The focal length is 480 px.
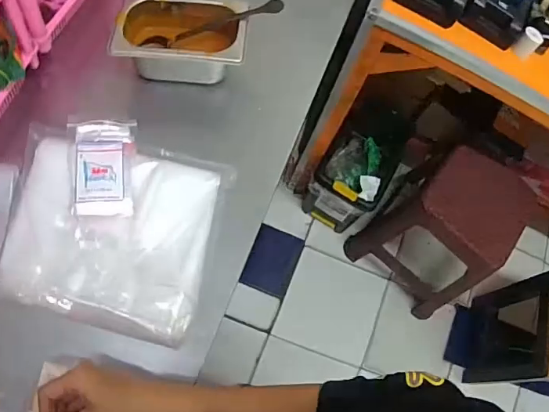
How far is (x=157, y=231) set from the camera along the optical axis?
0.571m

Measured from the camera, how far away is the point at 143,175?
590 millimetres

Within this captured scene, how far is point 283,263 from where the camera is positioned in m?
1.464

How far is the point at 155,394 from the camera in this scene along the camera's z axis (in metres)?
0.402

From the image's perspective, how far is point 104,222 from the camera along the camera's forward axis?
0.561 metres

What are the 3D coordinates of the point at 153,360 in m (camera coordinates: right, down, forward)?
(-0.145, 0.184, 0.544)

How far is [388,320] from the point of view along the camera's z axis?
1483mm

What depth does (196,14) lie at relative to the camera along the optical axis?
24.74 inches

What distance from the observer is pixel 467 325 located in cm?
143.1

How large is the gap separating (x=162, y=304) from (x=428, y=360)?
1.152 metres

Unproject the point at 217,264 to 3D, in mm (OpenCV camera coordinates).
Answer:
(-71, 73, 596)

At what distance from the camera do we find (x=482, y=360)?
1.374 metres

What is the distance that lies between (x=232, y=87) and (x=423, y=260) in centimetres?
105.1

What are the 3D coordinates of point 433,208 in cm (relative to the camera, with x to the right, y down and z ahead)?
(37.6, 0.4, 110.4)
